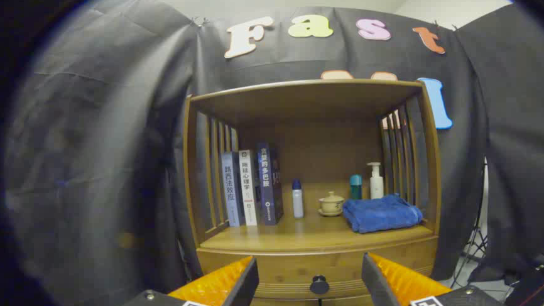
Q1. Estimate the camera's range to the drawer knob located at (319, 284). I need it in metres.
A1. 0.296 m

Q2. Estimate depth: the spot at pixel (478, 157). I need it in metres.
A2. 0.643 m

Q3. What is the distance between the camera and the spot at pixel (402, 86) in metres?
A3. 0.382 m

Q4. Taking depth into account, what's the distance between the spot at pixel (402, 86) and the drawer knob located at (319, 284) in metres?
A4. 0.518 m

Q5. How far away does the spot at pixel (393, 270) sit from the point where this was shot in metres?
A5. 0.091 m

